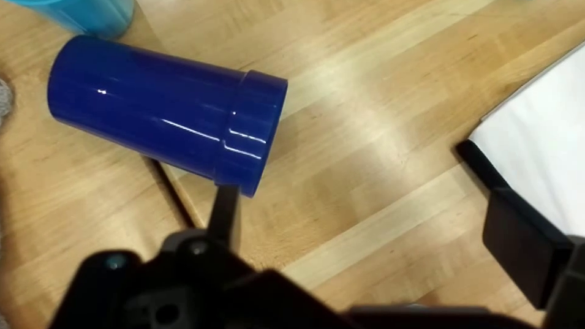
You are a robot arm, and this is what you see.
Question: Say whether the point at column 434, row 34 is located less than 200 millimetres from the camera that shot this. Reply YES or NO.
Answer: NO

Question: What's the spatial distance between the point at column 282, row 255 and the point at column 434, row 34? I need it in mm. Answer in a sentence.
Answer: The 3D distance between the point at column 282, row 255 and the point at column 434, row 34 comes to 227 millimetres.

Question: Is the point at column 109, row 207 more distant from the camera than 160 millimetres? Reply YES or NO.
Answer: YES

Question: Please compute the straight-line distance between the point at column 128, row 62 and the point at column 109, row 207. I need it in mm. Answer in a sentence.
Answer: The Euclidean distance from the point at column 128, row 62 to the point at column 109, row 207 measures 126 millimetres.

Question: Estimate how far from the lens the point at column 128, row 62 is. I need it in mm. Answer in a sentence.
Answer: The estimated depth of the point at column 128, row 62 from the camera is 291 millimetres.

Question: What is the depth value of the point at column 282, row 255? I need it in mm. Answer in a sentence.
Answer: Looking through the camera, the point at column 282, row 255 is about 367 millimetres away.

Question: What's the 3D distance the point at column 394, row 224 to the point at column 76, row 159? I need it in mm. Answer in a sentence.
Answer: A string stretched from the point at column 394, row 224 to the point at column 76, row 159 would measure 263 millimetres.

